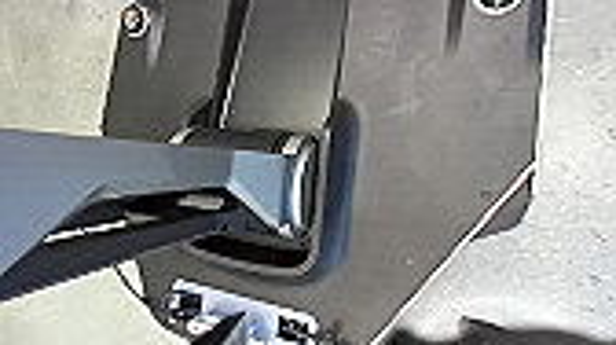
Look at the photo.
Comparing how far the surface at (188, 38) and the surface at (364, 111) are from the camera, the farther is the surface at (188, 38).
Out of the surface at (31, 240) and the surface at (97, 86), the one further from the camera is the surface at (97, 86).
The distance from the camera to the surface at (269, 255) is 42 centimeters.
